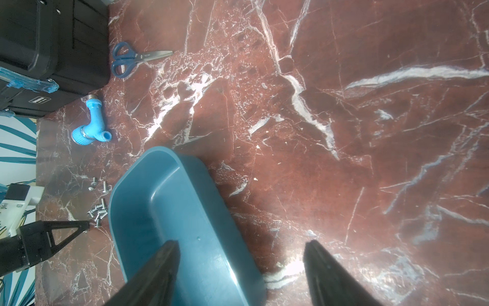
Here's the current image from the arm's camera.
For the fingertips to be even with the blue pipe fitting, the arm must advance 0.28 m.
